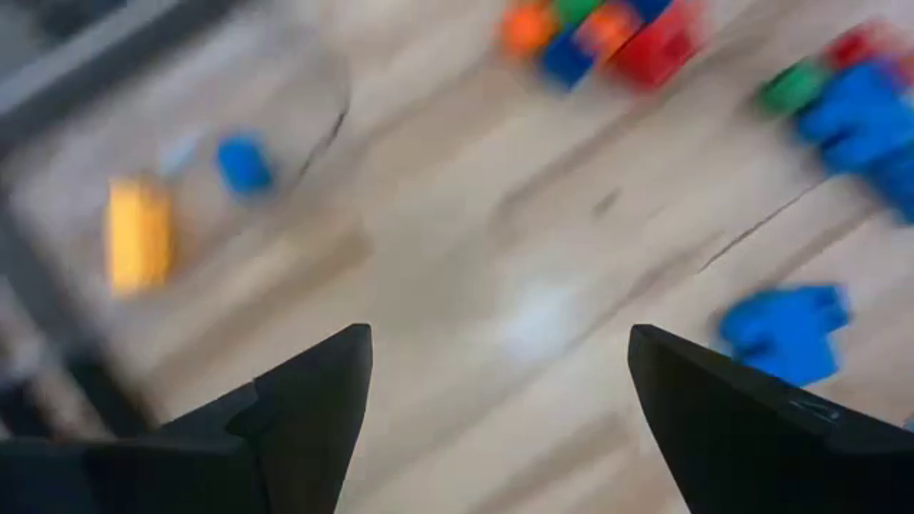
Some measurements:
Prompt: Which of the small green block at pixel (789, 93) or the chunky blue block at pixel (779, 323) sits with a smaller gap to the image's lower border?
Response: the chunky blue block

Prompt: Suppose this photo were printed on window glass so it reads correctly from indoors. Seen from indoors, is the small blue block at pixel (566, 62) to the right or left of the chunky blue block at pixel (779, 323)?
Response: left

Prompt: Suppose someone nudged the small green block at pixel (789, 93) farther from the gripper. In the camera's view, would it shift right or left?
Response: right

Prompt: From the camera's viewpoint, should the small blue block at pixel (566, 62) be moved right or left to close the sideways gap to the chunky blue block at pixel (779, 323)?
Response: right

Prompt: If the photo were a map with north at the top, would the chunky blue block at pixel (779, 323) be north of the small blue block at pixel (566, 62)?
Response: no

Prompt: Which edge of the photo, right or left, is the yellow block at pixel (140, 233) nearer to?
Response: left

